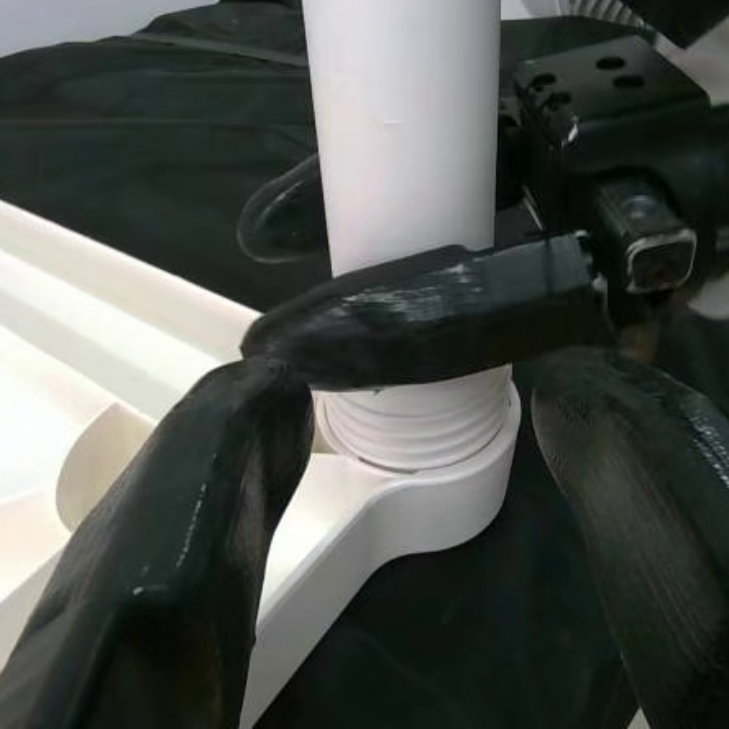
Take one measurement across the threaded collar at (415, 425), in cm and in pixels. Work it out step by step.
Physical size ≈ 4.9 cm
Opposite edges: (324, 439), (506, 413)
Apparent size = sqrt((506 - 324)^2 + (439 - 413)^2) = 184 px
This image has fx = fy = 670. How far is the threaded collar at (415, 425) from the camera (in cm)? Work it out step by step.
Distance from the camera = focal length * physical size / apparent size = 670 * 4.9 / 184 = 17.8 cm
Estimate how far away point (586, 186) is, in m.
0.125
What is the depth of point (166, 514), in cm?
6.1
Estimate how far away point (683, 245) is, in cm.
11.5
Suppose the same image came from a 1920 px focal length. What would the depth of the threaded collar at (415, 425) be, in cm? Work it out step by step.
Distance from the camera = focal length * physical size / apparent size = 1920 * 4.9 / 184 = 51.1 cm
